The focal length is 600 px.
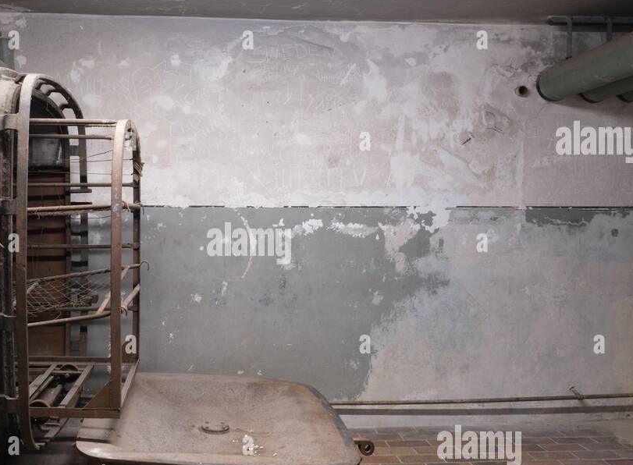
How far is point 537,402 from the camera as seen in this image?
215 inches

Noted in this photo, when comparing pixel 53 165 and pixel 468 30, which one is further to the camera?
pixel 468 30

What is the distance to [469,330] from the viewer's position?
5.36 metres

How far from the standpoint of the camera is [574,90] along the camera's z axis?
17.1 ft

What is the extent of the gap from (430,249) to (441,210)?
35cm

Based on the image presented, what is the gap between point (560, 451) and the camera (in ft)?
15.7

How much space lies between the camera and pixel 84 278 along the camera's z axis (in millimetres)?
4492

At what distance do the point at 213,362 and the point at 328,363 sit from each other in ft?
3.23

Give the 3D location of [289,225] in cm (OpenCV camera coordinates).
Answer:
(-23, -6, 503)

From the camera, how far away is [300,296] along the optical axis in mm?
5035

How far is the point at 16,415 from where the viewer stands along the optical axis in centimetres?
276

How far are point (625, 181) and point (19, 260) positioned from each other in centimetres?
509

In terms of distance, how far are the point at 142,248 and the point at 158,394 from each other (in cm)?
133

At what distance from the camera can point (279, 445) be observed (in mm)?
3418

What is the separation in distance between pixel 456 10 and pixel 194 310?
3.22 meters

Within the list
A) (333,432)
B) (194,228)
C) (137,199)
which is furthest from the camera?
(194,228)

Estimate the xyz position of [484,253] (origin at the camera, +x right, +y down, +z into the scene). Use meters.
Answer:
(1.44, 0.19, 5.39)

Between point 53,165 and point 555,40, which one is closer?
point 53,165

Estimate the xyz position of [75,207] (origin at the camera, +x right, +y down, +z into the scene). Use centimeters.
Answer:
(-119, -13, 286)

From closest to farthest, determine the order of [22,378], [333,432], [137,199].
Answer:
[22,378] → [333,432] → [137,199]

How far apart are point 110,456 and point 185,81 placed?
3190 millimetres

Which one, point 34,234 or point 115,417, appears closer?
point 115,417

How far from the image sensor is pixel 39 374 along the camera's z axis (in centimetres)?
373
